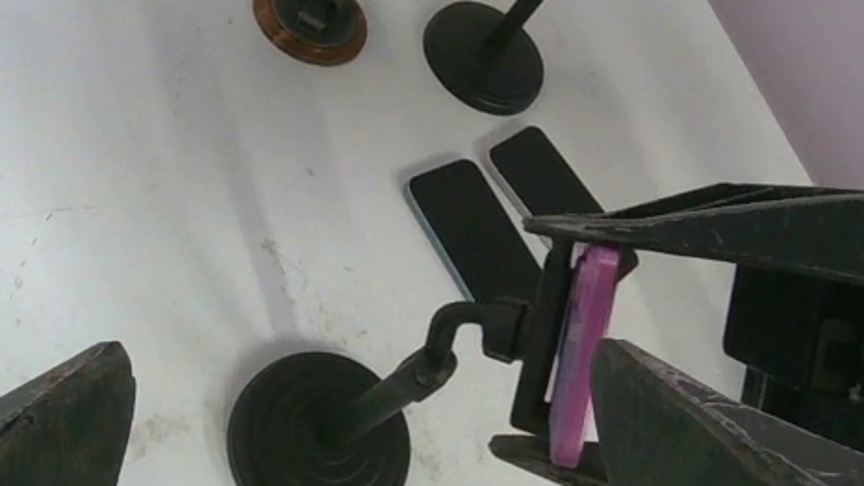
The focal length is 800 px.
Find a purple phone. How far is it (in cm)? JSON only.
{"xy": [594, 290], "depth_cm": 23.9}
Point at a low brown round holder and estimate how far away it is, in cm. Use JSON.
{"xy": [310, 15], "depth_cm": 60.8}
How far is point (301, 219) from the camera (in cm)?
54.8
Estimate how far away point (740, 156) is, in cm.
78.4
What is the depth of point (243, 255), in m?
0.518
